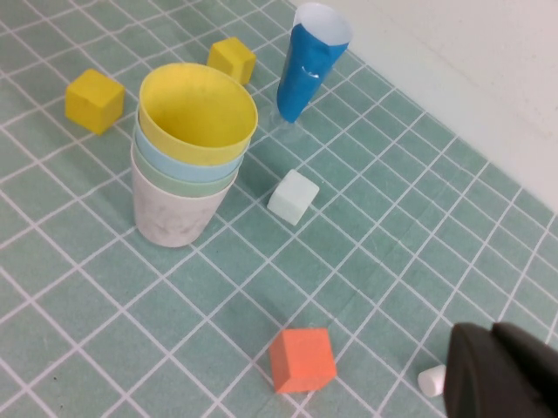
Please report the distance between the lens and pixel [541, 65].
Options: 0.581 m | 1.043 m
0.581 m
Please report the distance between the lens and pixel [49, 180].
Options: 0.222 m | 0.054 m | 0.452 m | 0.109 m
0.452 m
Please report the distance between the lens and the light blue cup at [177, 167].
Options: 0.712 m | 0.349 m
0.349 m
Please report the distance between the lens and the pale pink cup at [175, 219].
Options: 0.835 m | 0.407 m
0.407 m
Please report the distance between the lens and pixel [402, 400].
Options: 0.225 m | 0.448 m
0.448 m
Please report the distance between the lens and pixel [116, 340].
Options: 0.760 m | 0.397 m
0.397 m
